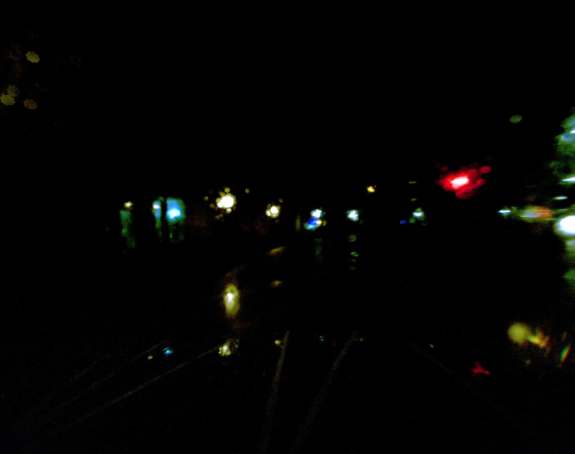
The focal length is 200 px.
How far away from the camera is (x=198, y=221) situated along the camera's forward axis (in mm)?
16206

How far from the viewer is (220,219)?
18.4m

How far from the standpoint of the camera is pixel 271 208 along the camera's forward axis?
89.8 feet

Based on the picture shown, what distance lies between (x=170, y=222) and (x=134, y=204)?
275cm

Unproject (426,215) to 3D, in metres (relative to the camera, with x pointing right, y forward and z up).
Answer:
(29.47, 43.19, 3.03)

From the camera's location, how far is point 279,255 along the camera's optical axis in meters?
12.4

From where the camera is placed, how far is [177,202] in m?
14.2

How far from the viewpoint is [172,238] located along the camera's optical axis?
1391 centimetres

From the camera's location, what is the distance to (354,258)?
33.3ft

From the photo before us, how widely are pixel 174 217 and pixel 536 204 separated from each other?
73721 millimetres

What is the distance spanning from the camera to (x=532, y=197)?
46.5 meters

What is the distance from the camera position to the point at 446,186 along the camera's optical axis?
5.65 metres

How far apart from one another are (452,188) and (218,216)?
55.0ft

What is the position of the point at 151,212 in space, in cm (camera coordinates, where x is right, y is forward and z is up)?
(-781, 1148, 94)

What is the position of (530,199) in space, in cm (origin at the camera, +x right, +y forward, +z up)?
(5445, 4546, 667)
